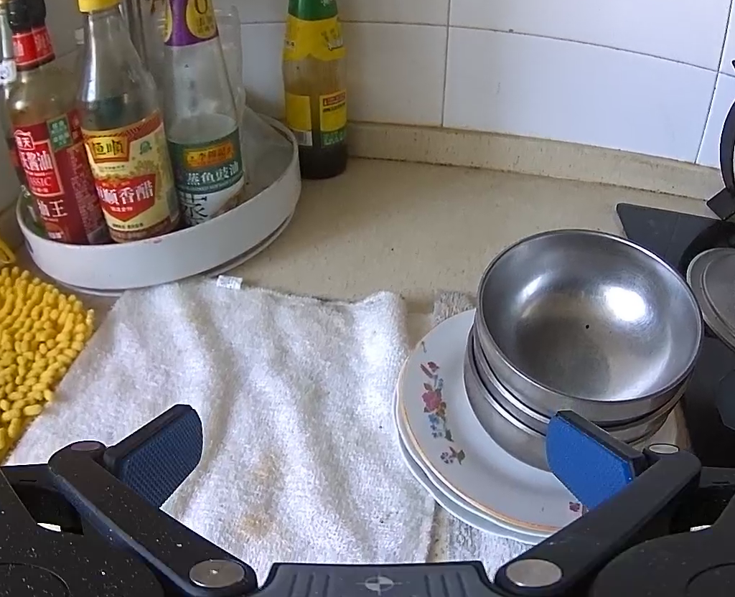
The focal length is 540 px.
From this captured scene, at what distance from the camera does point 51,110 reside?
0.33m

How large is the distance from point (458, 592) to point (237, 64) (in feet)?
1.45

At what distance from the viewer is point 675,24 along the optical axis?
0.46 meters

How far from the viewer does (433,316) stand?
1.319 feet

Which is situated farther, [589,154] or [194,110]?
[589,154]

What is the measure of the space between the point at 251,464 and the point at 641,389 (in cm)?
21.9

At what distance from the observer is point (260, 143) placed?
517 mm

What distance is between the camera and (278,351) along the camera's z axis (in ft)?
1.23

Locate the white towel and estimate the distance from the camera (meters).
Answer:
(265,373), 0.355 meters

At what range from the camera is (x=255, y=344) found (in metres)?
0.38

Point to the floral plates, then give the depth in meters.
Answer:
(438, 430), 0.279 meters

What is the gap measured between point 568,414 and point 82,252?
1.294ft

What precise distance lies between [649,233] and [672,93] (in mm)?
183

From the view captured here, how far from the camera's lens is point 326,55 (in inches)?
19.63

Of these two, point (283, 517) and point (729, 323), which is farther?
point (729, 323)

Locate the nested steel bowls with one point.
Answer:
[588,323]

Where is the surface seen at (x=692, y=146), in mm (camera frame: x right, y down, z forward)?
(397, -186, 548)

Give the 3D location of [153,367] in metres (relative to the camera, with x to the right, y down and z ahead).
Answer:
(-0.153, 0.050, 0.358)

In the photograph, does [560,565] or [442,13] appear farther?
[442,13]

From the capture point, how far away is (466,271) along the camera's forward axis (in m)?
0.46
